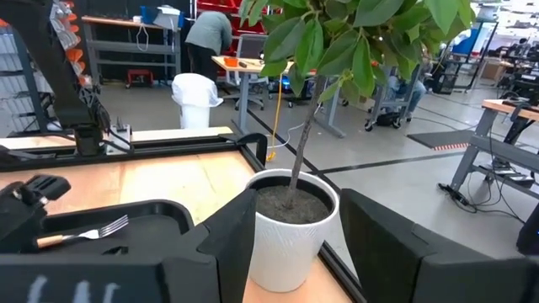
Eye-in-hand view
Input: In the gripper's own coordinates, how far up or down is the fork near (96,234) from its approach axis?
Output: Down by 21.9 cm
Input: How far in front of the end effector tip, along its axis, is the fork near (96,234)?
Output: Approx. 26.3 cm
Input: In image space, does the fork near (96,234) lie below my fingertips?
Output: Yes
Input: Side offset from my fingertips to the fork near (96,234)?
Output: Left by 29.1 cm
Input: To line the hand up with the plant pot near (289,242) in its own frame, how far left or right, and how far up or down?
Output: Right by 1.1 cm; down by 15.4 cm
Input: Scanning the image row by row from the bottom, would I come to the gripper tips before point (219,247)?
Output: No
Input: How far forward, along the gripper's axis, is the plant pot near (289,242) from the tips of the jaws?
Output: Approx. 16.6 cm
